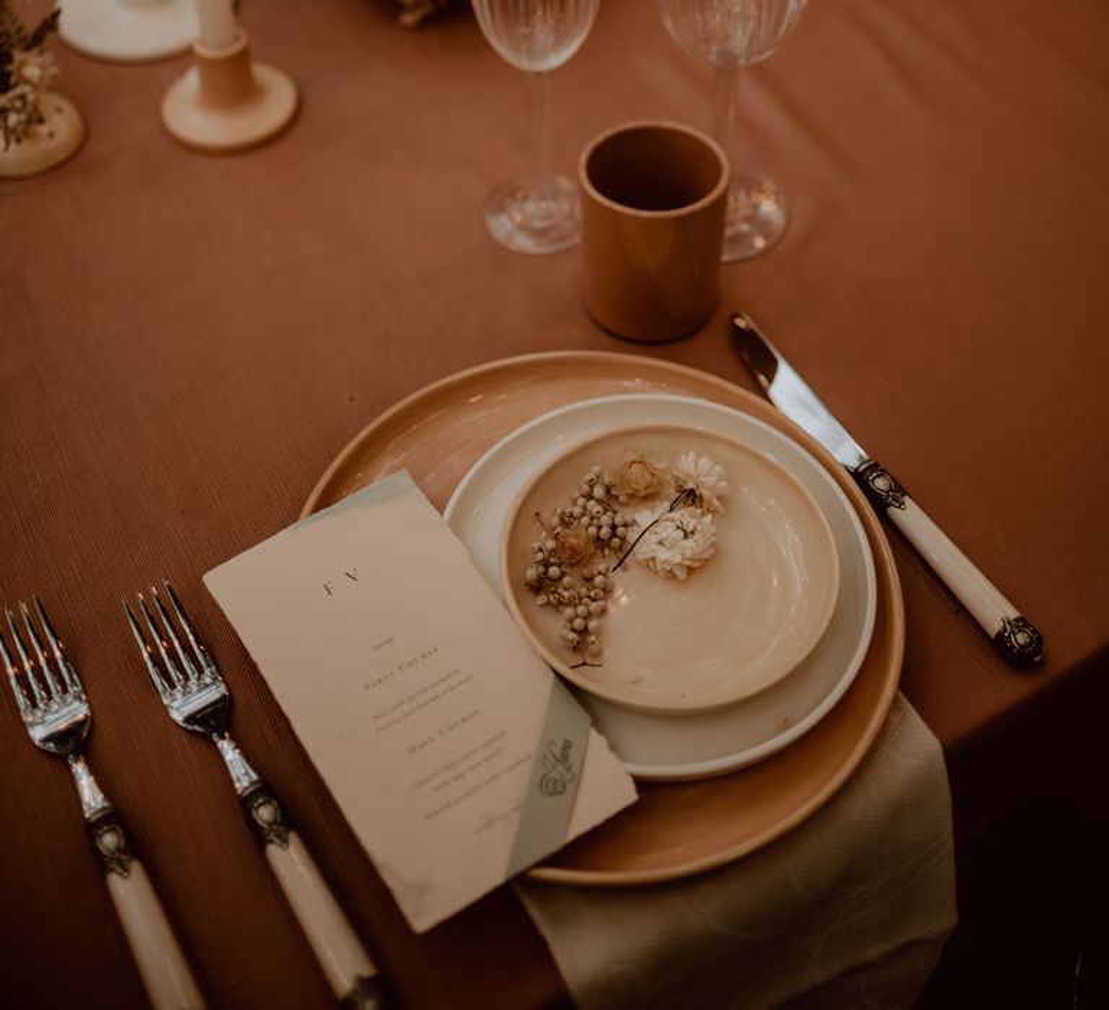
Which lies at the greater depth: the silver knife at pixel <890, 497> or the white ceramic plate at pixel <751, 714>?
That would be the silver knife.

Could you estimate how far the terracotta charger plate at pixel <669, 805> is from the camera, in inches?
Looks like 23.5 inches.

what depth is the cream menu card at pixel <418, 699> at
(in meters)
Depth: 0.605 meters.

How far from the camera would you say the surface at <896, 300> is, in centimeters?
Estimated at 80.6 centimeters.

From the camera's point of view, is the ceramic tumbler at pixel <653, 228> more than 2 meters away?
No.

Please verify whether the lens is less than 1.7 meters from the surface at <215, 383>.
Yes.

